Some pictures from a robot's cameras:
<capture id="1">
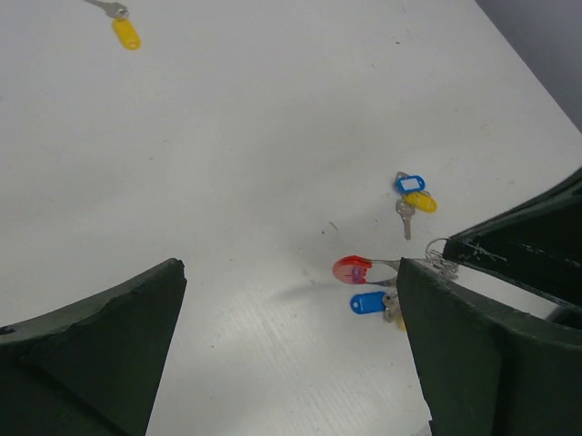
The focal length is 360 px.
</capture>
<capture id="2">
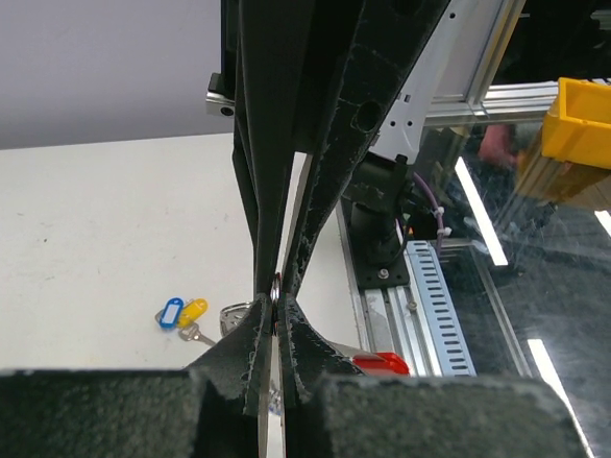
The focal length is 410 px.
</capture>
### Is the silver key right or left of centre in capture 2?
left

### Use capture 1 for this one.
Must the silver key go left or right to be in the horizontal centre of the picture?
left

